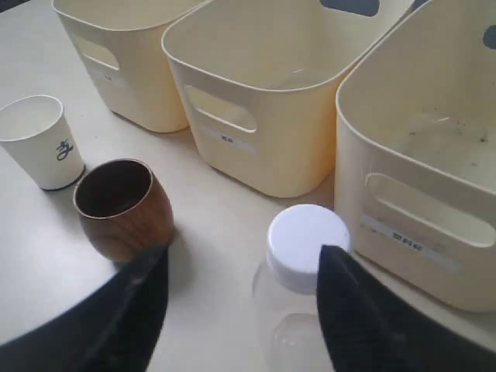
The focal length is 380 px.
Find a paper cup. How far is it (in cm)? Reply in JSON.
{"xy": [36, 139], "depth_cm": 36.7}
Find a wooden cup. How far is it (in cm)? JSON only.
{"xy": [121, 201], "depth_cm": 36.3}
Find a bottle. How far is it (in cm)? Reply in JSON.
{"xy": [284, 280], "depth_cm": 17.6}
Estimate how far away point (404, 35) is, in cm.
33.9
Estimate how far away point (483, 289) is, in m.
0.265
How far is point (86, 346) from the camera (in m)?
0.065
